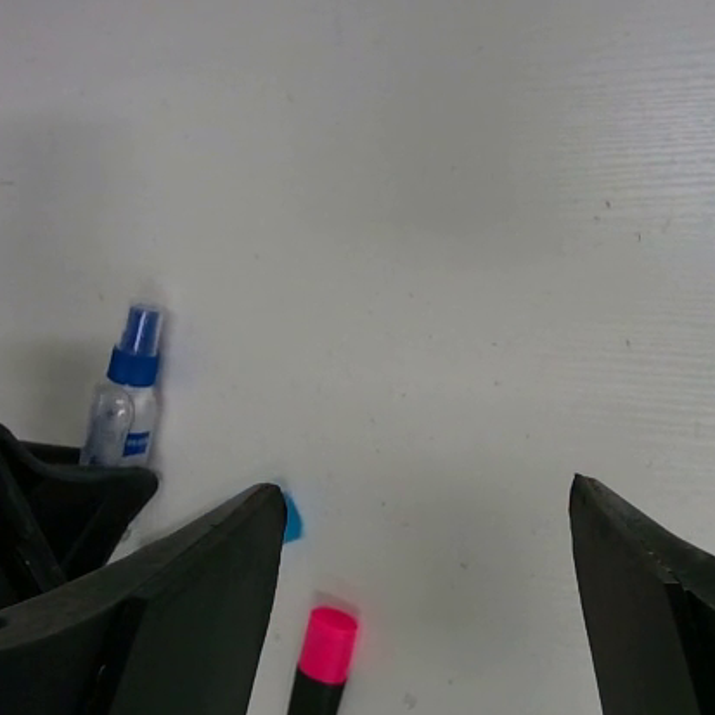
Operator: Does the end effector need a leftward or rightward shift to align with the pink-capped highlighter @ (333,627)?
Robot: To grasp the pink-capped highlighter @ (333,627), the jaws have to slide left.
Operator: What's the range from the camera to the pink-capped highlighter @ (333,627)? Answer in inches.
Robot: The z-distance from the camera to the pink-capped highlighter @ (333,627) is 13.4 inches.
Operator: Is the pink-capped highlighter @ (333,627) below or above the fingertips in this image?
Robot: In the image, the pink-capped highlighter @ (333,627) is below the fingertips.
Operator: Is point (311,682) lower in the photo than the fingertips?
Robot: Yes.
